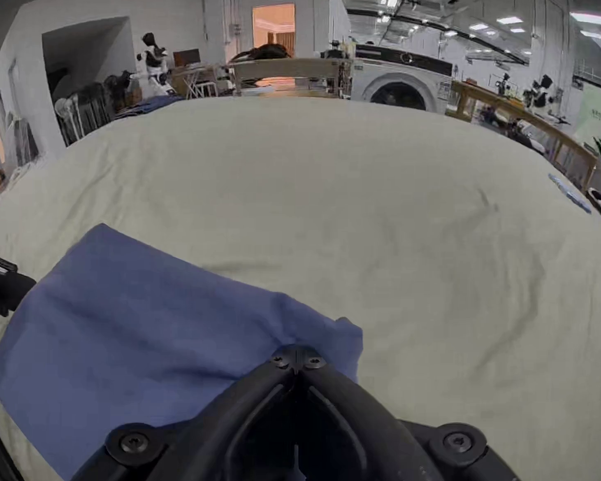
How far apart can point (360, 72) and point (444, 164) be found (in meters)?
1.136

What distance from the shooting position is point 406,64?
38.52 inches

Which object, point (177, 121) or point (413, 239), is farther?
point (177, 121)

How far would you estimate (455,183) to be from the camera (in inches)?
10.89

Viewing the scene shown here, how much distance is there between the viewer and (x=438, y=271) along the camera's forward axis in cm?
16.4

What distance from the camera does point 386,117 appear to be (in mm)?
550

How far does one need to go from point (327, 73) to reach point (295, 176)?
4.634ft

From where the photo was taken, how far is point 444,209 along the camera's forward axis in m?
0.227

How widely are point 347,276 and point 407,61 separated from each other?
4.654 feet

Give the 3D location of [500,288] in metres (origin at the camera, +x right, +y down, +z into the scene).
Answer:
(0.169, 0.040, 0.148)

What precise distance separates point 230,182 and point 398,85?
1.350 meters

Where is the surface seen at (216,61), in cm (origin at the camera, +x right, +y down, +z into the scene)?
(-203.8, -444.9, 446.7)

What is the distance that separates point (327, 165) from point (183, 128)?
1.284ft

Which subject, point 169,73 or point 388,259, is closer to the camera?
point 388,259

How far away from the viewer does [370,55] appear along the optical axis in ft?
3.306

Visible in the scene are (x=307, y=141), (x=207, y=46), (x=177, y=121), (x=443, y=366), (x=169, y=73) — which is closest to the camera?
(x=443, y=366)

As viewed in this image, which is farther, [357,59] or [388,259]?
[357,59]

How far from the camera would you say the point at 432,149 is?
0.379 m

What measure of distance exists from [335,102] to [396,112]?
0.207m

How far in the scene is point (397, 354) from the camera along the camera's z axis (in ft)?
0.399

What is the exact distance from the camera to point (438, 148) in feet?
1.266

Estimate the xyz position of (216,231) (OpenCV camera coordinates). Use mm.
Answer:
(-73, -8, 195)

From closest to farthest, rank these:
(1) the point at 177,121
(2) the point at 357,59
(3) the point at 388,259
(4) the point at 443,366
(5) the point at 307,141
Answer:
(4) the point at 443,366
(3) the point at 388,259
(5) the point at 307,141
(1) the point at 177,121
(2) the point at 357,59
